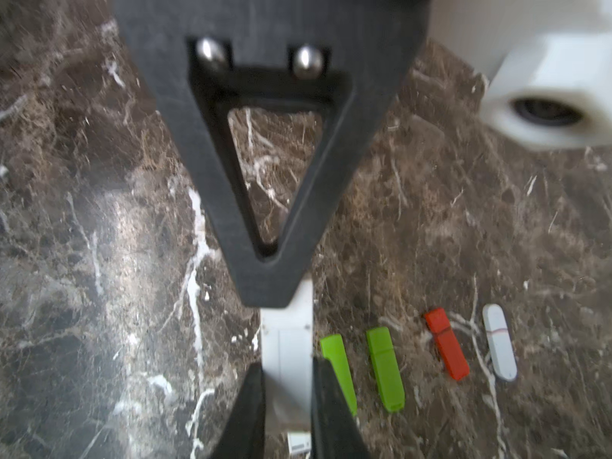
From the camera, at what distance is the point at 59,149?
20.2cm

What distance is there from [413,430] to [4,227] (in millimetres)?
361

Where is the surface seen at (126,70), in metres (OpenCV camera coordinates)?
(-0.167, -0.137, 0.227)

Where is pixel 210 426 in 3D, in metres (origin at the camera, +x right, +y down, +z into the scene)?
(-0.072, 0.138, 0.189)

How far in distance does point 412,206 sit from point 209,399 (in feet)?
0.782

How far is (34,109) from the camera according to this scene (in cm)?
20.4

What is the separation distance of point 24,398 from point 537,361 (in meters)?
0.425

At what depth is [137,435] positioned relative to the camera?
178mm

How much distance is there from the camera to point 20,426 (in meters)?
0.165

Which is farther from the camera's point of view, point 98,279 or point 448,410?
point 448,410

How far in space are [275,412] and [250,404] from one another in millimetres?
29

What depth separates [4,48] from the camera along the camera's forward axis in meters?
0.208

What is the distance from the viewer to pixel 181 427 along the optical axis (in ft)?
0.606

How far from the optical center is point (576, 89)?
71 millimetres

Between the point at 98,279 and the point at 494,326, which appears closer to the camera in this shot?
the point at 98,279

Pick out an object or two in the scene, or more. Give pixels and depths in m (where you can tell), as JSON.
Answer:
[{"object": "green drive", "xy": [337, 357]}, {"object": "white drive", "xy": [500, 342], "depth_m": 0.244}, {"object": "red drive", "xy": [446, 343], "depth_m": 0.233}, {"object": "marble table", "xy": [82, 238], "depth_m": 0.194}]

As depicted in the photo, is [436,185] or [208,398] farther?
[436,185]

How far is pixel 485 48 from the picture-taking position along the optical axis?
0.088 metres
